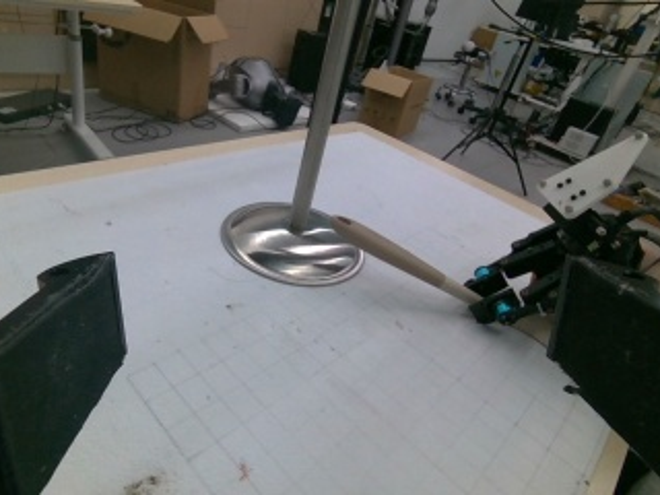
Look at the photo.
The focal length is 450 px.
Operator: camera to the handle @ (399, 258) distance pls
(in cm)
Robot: That's 41.2 centimetres.
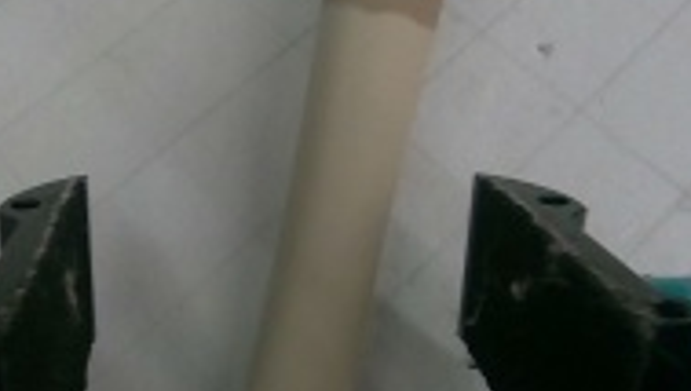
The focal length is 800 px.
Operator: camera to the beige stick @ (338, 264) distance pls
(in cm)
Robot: That's 10.6 centimetres.
